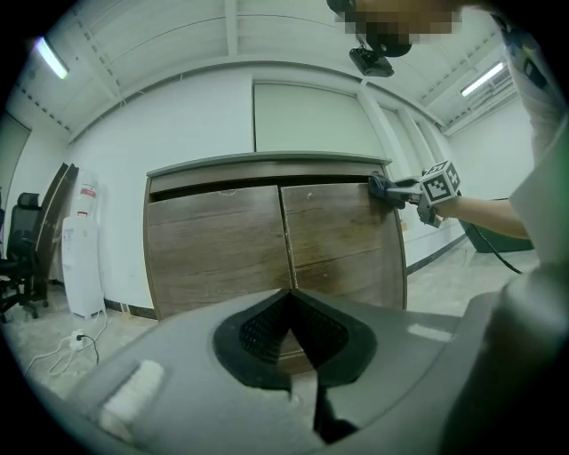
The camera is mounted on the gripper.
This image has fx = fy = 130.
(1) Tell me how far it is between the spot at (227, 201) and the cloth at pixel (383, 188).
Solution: I'd say 42.0 centimeters.
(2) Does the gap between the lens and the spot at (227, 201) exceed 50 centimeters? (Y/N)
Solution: N
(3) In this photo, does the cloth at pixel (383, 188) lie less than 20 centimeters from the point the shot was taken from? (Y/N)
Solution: N
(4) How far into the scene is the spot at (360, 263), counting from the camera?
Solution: It's 32.2 centimeters away.
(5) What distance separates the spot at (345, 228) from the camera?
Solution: It's roughly 32.8 centimeters from the lens.
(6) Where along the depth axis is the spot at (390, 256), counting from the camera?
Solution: Maybe 33.8 centimeters.
